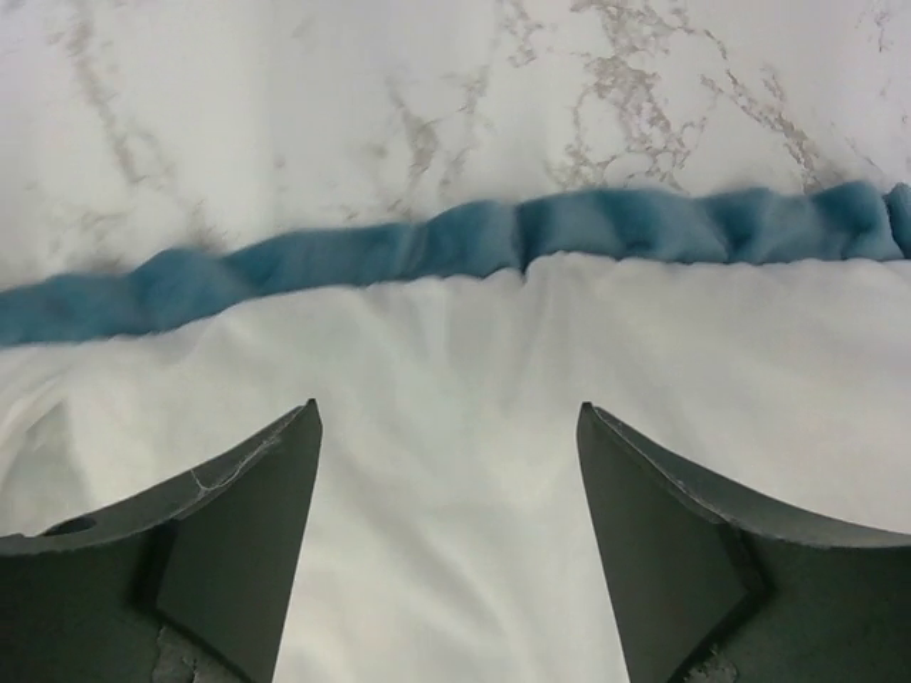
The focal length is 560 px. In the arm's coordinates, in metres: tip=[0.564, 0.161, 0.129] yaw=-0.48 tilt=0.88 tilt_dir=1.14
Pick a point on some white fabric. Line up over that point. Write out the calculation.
White fabric: pixel (450, 568)
Where the gripper would land: (463, 389)
Offset right in the picture ~ -0.008 m
Offset up in the picture ~ -0.087 m
Picture right, in the arm's axes = (cos(yaw), sin(yaw)) = (cos(-0.48), sin(-0.48)) = (0.887, -0.462)
Picture up, in the arm's axes = (-sin(yaw), cos(yaw)) = (0.462, 0.887)
Move = offset right * picture right + offset up * picture up = -0.008 * (0.887, -0.462) + (-0.087) * (0.462, 0.887) = (-0.047, -0.073) m
Target = tip + move = (0.564, 0.161) + (-0.047, -0.073) = (0.517, 0.088) m
Length of the move = sqrt((-0.047)**2 + (-0.073)**2) = 0.087 m
Lined up before the move (within 0.02 m)? 0.087 >= 0.02, so no
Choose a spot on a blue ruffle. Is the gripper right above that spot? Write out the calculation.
Blue ruffle: pixel (846, 221)
Where the gripper would land: (463, 389)
Offset right in the picture ~ 0.175 m
Offset up in the picture ~ 0.076 m
Picture right, in the arm's axes = (cos(yaw), sin(yaw)) = (cos(-0.48), sin(-0.48)) = (0.887, -0.462)
Picture up, in the arm's axes = (-sin(yaw), cos(yaw)) = (0.462, 0.887)
Move = offset right * picture right + offset up * picture up = 0.175 * (0.887, -0.462) + 0.076 * (0.462, 0.887) = (0.190, -0.013) m
Target = tip + move = (0.564, 0.161) + (0.190, -0.013) = (0.754, 0.148) m
Length of the move = sqrt(0.190**2 + (-0.013)**2) = 0.190 m
Lined up (within 0.02 m)? 0.190 >= 0.02, so no
